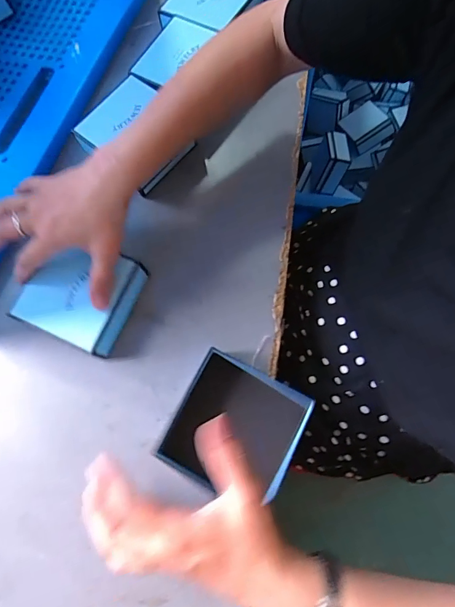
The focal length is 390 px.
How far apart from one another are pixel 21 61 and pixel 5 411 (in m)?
0.450

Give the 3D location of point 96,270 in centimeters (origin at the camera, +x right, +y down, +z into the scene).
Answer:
(-12.1, -3.2, 35.4)

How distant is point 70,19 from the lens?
506 mm

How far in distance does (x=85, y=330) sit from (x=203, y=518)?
0.188 metres

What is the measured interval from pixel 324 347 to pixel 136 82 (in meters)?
0.366

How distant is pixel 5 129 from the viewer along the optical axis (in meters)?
0.458

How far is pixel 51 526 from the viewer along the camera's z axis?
14.41 inches

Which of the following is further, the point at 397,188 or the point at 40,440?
the point at 40,440

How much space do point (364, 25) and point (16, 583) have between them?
0.538 meters

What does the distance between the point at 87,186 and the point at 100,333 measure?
0.446ft

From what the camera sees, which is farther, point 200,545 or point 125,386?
point 125,386

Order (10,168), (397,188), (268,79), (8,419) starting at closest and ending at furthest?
(397,188) < (268,79) < (8,419) < (10,168)

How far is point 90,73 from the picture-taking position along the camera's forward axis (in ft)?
1.594

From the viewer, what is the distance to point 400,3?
0.253 metres

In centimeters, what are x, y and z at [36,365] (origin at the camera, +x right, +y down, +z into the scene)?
(-19.6, 6.2, 40.4)

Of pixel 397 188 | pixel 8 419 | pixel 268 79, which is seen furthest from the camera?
pixel 8 419

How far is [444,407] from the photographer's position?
25.7cm

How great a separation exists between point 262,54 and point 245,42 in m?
0.019

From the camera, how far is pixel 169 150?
1.133 feet

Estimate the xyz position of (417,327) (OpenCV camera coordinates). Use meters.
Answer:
(0.124, 0.014, 0.265)

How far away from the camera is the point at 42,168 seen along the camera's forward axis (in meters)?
0.466

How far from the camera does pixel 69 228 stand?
34.1 centimetres

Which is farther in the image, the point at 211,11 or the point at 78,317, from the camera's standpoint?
the point at 211,11
